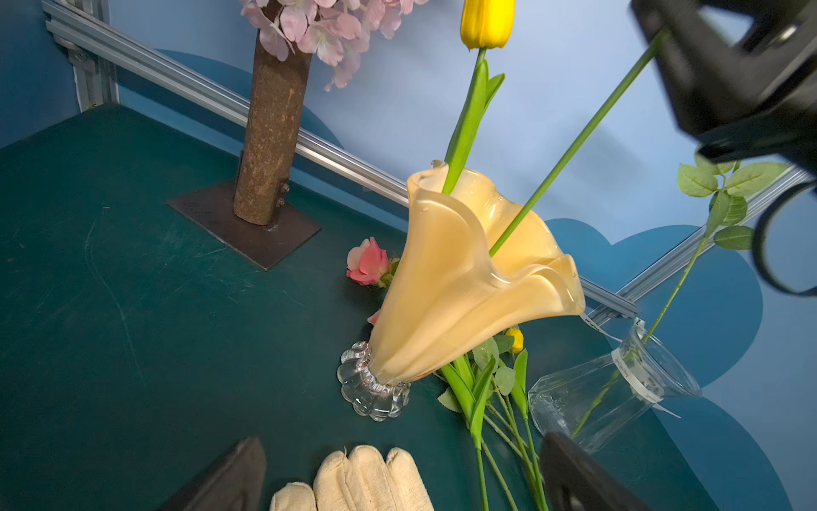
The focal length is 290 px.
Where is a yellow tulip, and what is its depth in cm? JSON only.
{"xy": [486, 25], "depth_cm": 17.8}
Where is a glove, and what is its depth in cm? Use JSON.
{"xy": [361, 483], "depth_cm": 24.0}
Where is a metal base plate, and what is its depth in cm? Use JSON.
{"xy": [262, 243], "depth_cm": 36.2}
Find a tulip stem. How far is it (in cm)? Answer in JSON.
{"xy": [659, 39], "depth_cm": 14.4}
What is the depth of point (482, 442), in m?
0.336
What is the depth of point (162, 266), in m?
0.284
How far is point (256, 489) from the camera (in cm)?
8.2
